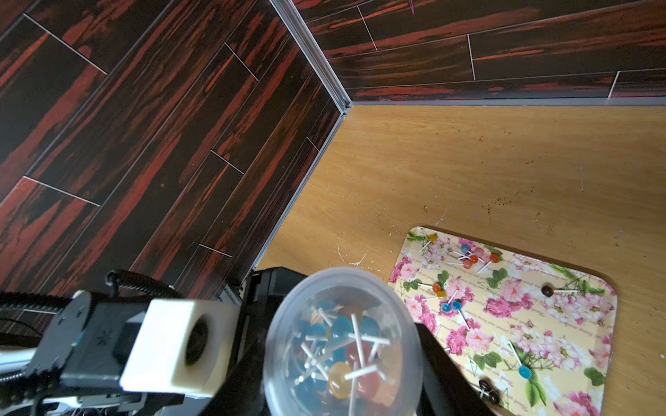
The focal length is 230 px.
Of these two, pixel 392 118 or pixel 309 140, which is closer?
pixel 392 118

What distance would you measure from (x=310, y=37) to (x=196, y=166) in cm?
48.0

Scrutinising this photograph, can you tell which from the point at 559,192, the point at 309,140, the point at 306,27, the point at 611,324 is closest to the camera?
the point at 611,324

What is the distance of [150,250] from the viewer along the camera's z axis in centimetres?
58.6

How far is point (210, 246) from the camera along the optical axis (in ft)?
2.263

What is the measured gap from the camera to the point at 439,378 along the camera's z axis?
0.215ft

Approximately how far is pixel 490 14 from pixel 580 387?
0.542 m

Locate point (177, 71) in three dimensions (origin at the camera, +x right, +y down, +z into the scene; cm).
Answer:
(-36.7, -28.7, 53.2)

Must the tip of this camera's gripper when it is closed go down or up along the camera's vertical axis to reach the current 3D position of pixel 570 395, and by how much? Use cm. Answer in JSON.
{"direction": "down", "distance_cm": 17.1}

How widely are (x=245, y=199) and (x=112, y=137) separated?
1.066 feet

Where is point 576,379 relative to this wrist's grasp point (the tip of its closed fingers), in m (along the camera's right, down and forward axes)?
(0.302, 0.155, 0.199)

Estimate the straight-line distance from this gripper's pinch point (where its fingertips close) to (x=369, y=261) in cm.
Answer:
44.0

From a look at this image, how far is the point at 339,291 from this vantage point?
88mm

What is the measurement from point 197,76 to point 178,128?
12.5 centimetres

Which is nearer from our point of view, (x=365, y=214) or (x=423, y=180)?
(x=423, y=180)

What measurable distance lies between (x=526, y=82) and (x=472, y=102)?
107 millimetres

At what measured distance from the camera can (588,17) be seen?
1.144 feet

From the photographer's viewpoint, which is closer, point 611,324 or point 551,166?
point 611,324

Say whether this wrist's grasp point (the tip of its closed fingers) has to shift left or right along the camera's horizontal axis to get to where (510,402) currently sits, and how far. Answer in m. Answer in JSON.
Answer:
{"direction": "right", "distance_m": 0.048}

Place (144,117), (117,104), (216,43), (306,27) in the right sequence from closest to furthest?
(117,104)
(144,117)
(216,43)
(306,27)

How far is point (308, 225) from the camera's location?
2.235 ft

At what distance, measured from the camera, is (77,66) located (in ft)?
1.412

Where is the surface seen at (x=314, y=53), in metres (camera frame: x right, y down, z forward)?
(-0.073, -0.447, 0.730)

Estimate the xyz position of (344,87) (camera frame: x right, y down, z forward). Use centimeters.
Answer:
(2.5, -39.0, 82.3)

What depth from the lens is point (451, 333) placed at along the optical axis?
1.257 ft

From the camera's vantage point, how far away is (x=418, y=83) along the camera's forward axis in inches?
24.77

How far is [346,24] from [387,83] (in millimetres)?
185
